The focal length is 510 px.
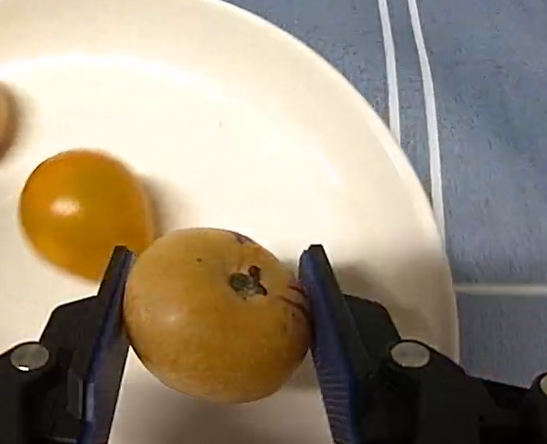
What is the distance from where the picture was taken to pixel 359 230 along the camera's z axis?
0.141 m

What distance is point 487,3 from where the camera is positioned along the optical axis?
0.191m

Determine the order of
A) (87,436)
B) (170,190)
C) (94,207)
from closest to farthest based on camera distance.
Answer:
(87,436) < (94,207) < (170,190)

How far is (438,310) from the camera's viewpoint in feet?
0.405

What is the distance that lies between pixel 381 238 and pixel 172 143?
0.254 feet

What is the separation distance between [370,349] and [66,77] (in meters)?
0.153

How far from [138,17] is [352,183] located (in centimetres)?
9.8

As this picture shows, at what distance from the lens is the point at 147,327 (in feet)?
0.313

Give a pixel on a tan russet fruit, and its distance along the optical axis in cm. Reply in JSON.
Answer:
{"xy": [217, 311], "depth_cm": 9.4}

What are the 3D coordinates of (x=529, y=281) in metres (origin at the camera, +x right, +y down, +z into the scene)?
(0.082, 0.022, 0.149)

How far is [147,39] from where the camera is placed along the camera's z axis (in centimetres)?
17.0

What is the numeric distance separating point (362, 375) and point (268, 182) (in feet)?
0.288

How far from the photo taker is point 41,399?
7.2 centimetres

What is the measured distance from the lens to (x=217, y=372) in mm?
94

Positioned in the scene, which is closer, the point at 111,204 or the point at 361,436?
the point at 361,436

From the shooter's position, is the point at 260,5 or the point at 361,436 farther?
the point at 260,5

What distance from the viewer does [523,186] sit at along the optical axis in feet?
0.527

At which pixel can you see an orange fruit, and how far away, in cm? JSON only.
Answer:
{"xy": [86, 207], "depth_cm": 12.9}

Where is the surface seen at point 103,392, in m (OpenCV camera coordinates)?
(-0.028, 0.030, 0.080)
